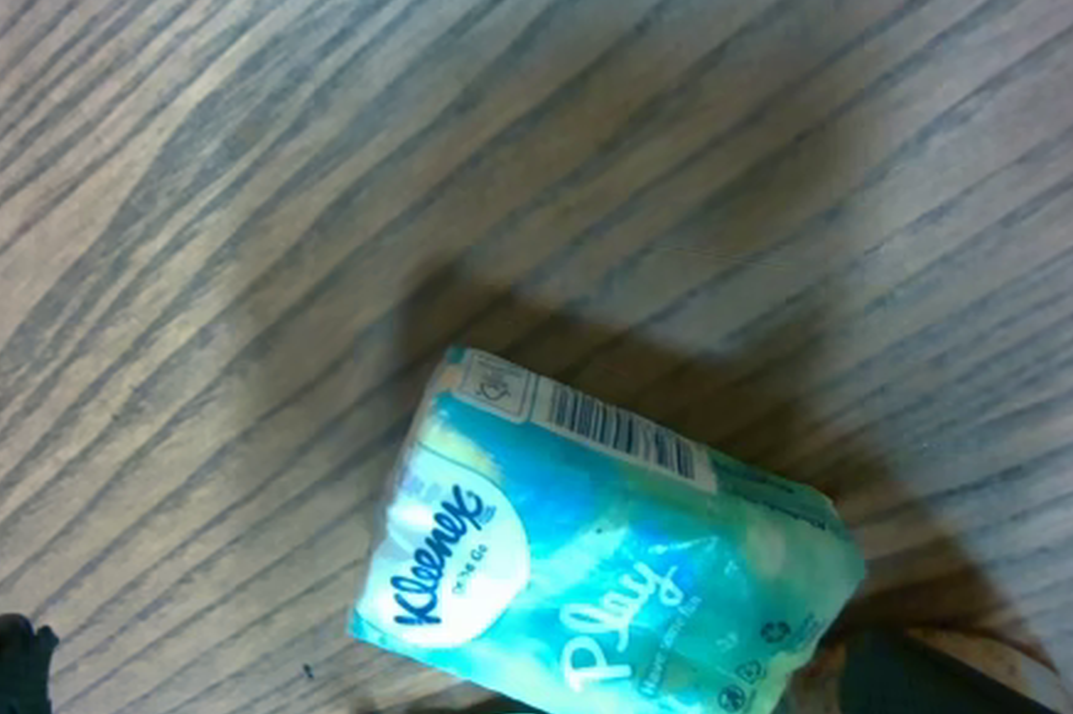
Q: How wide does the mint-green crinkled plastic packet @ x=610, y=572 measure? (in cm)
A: 7.3 cm
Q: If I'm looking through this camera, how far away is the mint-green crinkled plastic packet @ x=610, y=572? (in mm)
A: 127 mm
